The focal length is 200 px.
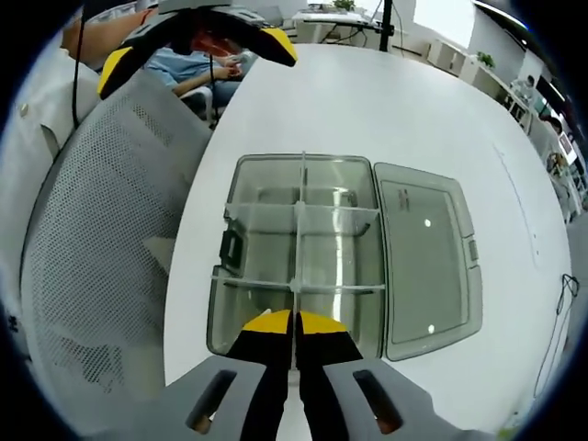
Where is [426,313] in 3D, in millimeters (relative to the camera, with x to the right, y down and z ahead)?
(108, 72, 119)

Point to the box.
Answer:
(248, 318)

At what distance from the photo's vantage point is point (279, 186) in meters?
0.195

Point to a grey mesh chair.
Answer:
(101, 258)

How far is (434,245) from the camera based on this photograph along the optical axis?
0.463 ft

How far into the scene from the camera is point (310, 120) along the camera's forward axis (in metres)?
0.245

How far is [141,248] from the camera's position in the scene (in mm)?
172

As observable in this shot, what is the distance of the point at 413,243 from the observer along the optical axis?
14.2 centimetres

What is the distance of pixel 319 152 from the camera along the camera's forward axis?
8.58 inches

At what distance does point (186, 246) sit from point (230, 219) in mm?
80

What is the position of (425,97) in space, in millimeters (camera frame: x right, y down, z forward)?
(287, -278, 283)

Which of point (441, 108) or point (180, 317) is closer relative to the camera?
point (180, 317)

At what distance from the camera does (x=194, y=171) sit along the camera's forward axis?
0.793ft

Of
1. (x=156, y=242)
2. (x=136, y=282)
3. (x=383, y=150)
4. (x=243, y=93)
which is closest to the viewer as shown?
(x=136, y=282)

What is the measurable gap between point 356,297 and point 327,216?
2.92 inches

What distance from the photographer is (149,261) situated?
179mm

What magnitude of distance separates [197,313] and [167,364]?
7.7cm

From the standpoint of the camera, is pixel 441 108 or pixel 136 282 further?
pixel 441 108

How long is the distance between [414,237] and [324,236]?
0.269 ft
